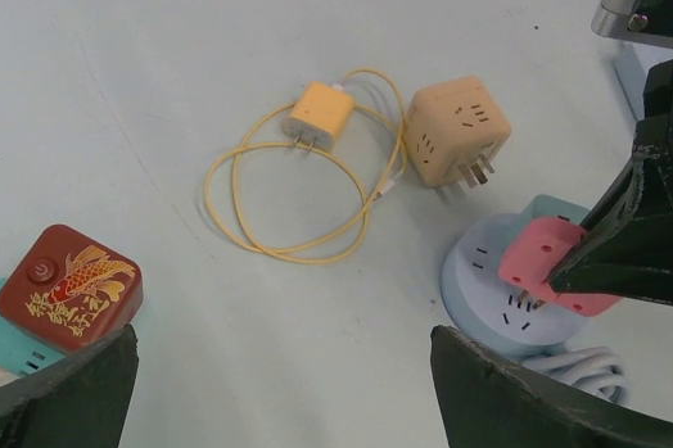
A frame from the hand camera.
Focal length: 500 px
Operator: If the image is covered over from the top downward, is the pink plug hidden before the yellow charger?
Robot: no
Operator: If you numbered the gold fish and the pink plug from right to left, which would get number 1: the gold fish or the pink plug?
Robot: the pink plug
Operator: For the pink plug to be deleted by the crop, which half of the frame should be trimmed off, right or left?
Robot: right
Operator: As the wrist camera sees it, which direction, right or left, takes the gripper away from contact with the gold fish?
Robot: right
Operator: Which sits closer to the frame's right border: the yellow charger or the beige cube adapter?
Robot: the beige cube adapter
Operator: Is it true or false that the yellow charger lies on the side of the beige cube adapter opposite the right?
Robot: true
